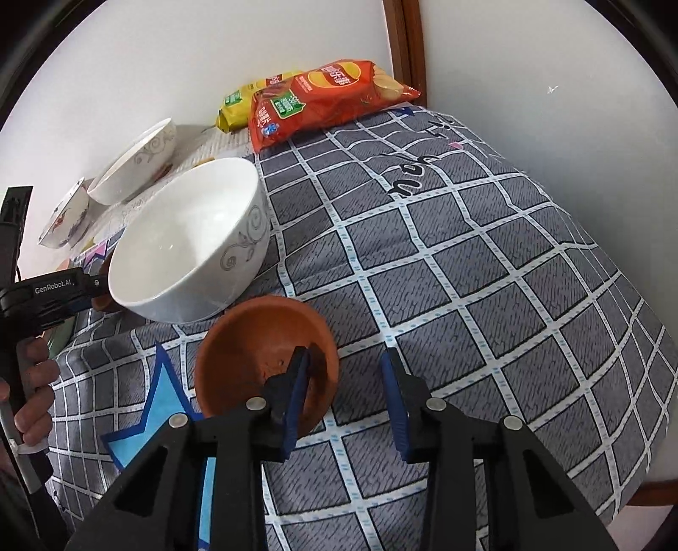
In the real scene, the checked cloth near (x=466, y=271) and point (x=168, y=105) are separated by 567 mm, point to point.
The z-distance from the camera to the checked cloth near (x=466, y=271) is 144 mm.
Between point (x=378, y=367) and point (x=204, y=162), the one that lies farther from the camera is point (x=204, y=162).
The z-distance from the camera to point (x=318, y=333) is 113 mm.
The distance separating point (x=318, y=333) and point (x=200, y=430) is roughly 64 mm.
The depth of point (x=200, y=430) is 64 mm.
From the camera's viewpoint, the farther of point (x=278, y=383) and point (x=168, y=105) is point (x=168, y=105).
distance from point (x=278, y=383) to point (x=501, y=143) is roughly 428 mm
